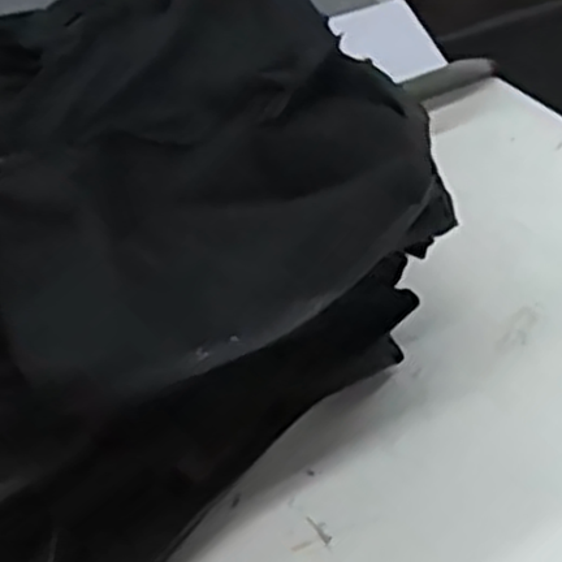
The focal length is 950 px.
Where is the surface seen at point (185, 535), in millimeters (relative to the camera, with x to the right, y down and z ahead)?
(-43, 115, 437)

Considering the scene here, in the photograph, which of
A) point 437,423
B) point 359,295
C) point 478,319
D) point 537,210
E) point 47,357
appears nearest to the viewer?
point 47,357

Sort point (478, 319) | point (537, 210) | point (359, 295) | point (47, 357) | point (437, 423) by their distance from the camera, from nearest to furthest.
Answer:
point (47, 357), point (359, 295), point (437, 423), point (478, 319), point (537, 210)

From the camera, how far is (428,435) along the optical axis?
0.495 m

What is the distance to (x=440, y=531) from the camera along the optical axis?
45.5 cm

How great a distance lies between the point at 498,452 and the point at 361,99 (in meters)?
0.192

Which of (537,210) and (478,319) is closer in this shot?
(478,319)

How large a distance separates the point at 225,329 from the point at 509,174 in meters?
0.321

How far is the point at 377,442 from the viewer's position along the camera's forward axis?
49.2 centimetres

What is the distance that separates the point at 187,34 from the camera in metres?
0.552

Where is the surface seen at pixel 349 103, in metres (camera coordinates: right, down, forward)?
(0.034, -0.089, 0.476)

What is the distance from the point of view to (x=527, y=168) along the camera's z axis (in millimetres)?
676

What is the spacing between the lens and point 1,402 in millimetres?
419

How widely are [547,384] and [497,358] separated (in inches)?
1.19

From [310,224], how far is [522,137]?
0.318 metres

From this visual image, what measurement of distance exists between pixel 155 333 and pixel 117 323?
1.7 cm

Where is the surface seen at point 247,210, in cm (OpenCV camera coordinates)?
(-1.6, -3.4, 45.7)

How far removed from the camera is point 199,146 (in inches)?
19.25

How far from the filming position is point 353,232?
0.445m

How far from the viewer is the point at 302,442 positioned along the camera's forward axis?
492 millimetres

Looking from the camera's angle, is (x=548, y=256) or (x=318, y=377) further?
(x=548, y=256)

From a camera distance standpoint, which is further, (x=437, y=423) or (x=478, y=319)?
(x=478, y=319)

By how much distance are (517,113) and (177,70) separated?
31.0 cm
